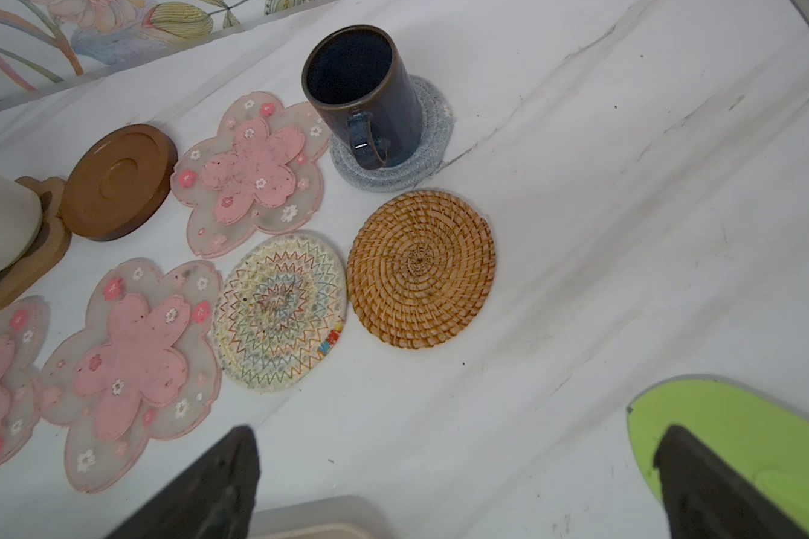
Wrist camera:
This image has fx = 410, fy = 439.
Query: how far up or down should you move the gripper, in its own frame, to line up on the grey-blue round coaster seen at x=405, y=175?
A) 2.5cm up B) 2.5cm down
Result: B) 2.5cm down
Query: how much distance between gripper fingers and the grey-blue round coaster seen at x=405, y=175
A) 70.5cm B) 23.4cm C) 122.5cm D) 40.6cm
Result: B) 23.4cm
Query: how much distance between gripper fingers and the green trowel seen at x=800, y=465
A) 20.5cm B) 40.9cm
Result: A) 20.5cm
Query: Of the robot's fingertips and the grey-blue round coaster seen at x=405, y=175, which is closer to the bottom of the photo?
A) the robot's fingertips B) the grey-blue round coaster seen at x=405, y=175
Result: A) the robot's fingertips
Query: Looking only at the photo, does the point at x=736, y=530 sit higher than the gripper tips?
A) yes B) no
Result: B) no
